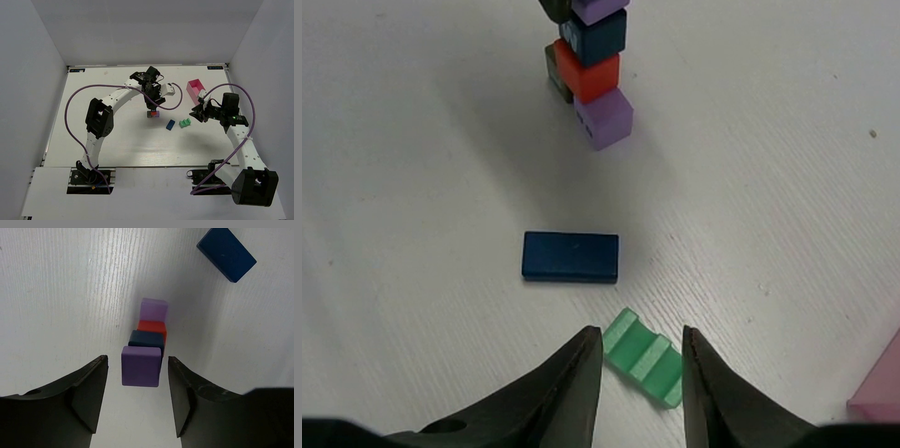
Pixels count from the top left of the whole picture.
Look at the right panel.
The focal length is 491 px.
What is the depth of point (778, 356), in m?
0.322
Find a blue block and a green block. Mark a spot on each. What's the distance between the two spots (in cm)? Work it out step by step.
Blue block: at (570, 256), depth ≈ 30.9 cm
Green block: at (645, 357), depth ≈ 28.4 cm
Gap across the image ≈ 7.7 cm
Depth gap = 30.9 - 28.4 = 2.5 cm
Distance = sqrt(gap across the image^2 + depth gap^2) = sqrt(7.7^2 + 2.5^2) = 8.1 cm
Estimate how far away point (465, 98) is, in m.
0.344
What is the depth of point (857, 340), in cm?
33.1
